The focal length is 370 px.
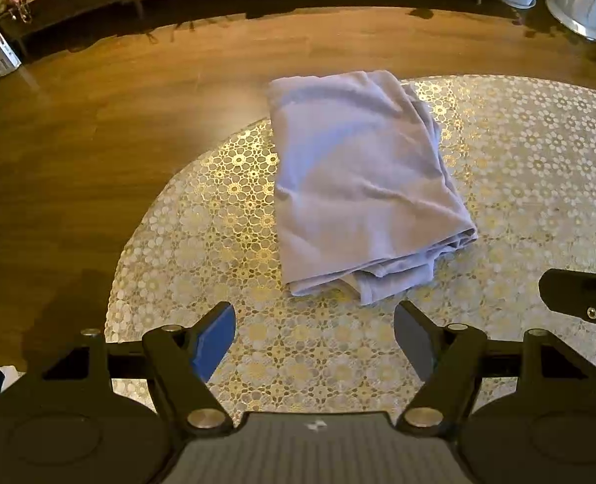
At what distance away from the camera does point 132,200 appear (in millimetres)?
1073

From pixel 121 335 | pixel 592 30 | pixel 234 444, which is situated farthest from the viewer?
pixel 592 30

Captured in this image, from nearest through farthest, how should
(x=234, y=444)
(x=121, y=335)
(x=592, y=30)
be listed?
(x=234, y=444) < (x=121, y=335) < (x=592, y=30)

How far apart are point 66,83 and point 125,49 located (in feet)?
1.06

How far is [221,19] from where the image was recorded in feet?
4.49

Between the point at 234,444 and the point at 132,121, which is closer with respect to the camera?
the point at 234,444

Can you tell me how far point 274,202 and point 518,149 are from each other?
0.36 meters

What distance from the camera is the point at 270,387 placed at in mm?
389

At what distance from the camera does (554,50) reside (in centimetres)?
115.8

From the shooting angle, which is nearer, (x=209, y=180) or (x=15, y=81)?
(x=209, y=180)

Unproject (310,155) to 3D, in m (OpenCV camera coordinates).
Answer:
(0.015, -0.106, 0.444)

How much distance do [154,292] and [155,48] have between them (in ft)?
4.36

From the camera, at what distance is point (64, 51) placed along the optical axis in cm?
139.3

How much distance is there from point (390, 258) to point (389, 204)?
0.214ft

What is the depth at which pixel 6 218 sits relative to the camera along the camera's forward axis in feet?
3.62

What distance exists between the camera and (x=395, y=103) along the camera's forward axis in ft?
1.47

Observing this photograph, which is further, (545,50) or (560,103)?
(545,50)

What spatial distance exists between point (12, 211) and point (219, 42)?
3.497ft

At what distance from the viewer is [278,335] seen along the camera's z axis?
41.0 centimetres

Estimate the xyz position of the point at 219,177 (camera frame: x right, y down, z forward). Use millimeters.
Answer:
(-108, -88, 496)

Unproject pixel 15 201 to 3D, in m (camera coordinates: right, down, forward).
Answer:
(-1.106, -0.132, 1.127)

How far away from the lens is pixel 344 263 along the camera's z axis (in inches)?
15.48

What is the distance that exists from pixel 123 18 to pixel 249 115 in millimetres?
1016
